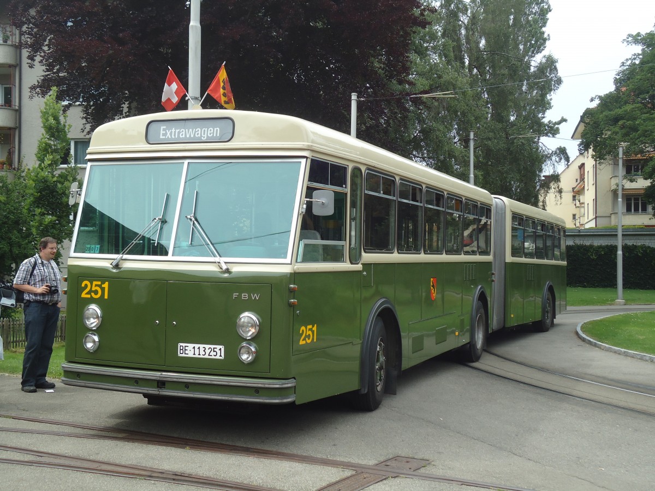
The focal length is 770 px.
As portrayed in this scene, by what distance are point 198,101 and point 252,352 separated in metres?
7.55

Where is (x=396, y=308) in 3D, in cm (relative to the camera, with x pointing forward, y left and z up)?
(922, -82, -75)

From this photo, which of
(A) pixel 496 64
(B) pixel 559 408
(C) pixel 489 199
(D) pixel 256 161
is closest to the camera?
(D) pixel 256 161

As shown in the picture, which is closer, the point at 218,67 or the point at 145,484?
the point at 145,484

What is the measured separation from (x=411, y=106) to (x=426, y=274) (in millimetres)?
23345

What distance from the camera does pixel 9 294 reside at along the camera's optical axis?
873 centimetres

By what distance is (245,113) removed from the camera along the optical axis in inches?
284

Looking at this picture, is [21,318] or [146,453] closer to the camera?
[146,453]

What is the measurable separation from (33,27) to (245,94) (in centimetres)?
536

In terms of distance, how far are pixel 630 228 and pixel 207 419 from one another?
48.6 meters

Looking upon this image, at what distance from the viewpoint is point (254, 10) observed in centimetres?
1811

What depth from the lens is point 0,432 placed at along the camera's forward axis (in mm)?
7145

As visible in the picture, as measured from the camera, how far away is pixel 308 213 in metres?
7.04

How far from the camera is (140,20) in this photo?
1748 centimetres

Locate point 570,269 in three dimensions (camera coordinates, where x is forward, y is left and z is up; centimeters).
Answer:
(4584, -1441, -144)

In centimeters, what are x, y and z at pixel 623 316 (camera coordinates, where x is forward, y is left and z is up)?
(2314, -886, -214)

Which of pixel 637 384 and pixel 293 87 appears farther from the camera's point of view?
pixel 293 87

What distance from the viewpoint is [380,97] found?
2089 cm

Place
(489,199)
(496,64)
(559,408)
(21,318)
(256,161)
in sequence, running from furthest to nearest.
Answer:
(496,64) → (21,318) → (489,199) → (559,408) → (256,161)

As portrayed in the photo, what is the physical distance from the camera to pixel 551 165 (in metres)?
45.1

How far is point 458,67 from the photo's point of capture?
4012 centimetres

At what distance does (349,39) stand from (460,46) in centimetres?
2675

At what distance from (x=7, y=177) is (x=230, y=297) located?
799 inches
